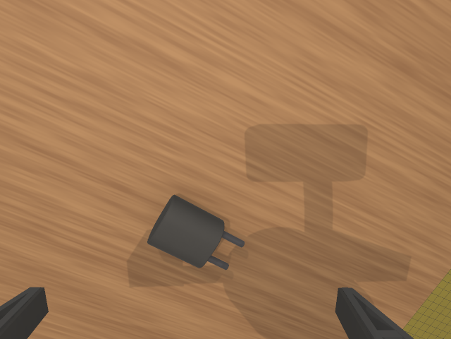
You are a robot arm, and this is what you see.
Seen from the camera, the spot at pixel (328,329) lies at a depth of 0.227 metres.
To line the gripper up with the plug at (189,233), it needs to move 0.008 metres to the left.
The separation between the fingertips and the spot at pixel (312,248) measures 0.128 metres.
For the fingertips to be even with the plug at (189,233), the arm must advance 0.067 metres.
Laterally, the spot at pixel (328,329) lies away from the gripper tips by 0.093 metres to the right.
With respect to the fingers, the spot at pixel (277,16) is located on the right.
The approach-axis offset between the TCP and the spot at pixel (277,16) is 0.090 metres.
